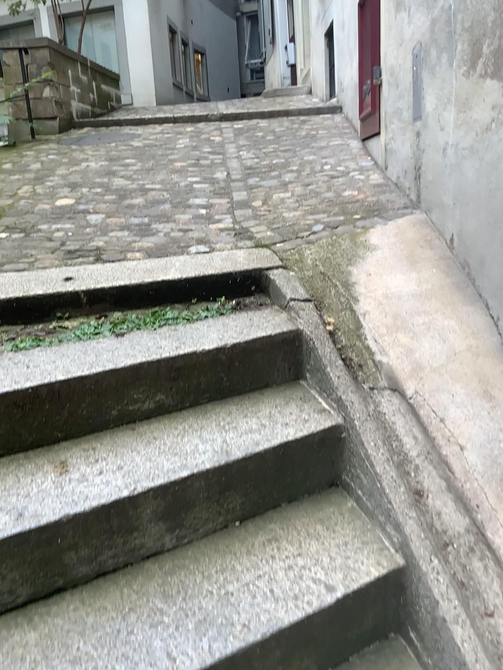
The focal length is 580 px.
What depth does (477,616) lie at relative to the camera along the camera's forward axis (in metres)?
1.18

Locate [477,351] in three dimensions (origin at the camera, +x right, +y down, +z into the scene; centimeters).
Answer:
(61, 4, 157)

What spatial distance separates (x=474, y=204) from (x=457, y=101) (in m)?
0.38

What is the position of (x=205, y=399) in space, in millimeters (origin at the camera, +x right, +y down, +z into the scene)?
(-132, 186, 1658)

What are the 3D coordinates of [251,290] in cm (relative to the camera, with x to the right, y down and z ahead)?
(0, -16, 211)

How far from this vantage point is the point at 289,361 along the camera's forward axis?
71.0 inches

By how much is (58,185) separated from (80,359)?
2376mm

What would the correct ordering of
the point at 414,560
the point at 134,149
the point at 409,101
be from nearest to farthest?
the point at 414,560, the point at 409,101, the point at 134,149

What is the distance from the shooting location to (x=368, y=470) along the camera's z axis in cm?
139

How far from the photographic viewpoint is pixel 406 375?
5.22 ft

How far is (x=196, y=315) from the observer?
1.87 m

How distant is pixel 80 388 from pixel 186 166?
2.70 m

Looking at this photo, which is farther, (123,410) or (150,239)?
(150,239)

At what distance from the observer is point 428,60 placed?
7.55ft

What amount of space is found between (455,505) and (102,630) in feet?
2.62

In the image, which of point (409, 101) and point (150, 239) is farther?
point (409, 101)

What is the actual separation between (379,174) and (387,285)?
154 cm

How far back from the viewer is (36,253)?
2.39m

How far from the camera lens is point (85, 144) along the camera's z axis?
4.84 m

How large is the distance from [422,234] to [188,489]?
147 cm

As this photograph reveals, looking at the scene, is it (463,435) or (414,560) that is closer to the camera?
(414,560)

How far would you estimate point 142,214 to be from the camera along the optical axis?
2.88m

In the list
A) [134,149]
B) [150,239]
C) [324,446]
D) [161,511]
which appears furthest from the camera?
[134,149]
